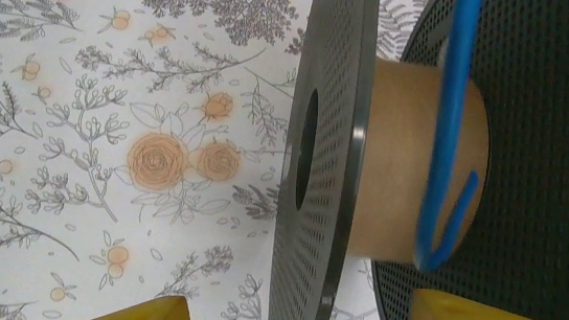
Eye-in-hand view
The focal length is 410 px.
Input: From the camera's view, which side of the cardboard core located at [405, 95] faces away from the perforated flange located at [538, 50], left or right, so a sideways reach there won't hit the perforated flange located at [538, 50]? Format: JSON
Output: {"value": "left"}
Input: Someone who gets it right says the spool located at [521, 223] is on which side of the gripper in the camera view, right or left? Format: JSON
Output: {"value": "right"}
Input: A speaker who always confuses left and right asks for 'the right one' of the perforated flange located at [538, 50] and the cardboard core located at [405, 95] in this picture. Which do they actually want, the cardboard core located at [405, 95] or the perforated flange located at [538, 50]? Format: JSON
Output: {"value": "the cardboard core"}
